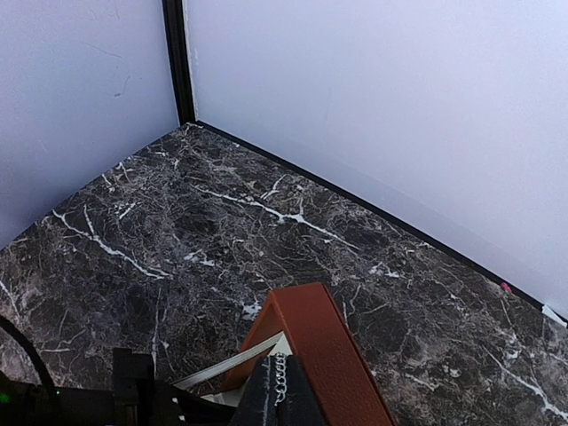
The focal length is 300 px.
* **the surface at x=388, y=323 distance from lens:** 341mm.
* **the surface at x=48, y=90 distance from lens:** 390mm.
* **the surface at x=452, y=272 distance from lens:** 391mm.
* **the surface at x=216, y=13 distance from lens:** 462mm.
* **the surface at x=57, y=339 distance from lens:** 298mm.
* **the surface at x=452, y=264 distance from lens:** 400mm.
